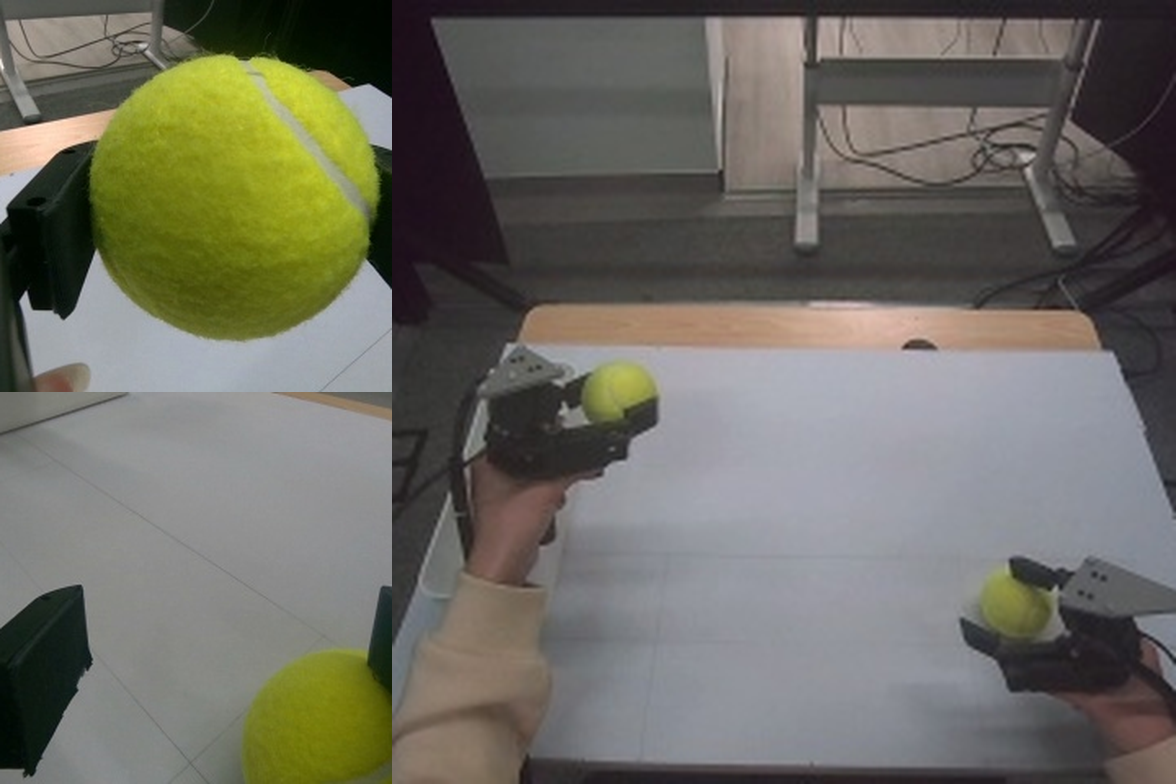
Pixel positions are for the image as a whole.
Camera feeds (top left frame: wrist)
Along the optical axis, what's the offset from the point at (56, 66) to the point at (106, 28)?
Roughly 0.45 m farther from the camera.
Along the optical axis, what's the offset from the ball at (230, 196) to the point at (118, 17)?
Roughly 2.41 m farther from the camera.
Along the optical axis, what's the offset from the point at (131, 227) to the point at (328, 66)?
Roughly 1.37 m farther from the camera.
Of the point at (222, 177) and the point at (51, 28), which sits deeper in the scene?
the point at (51, 28)
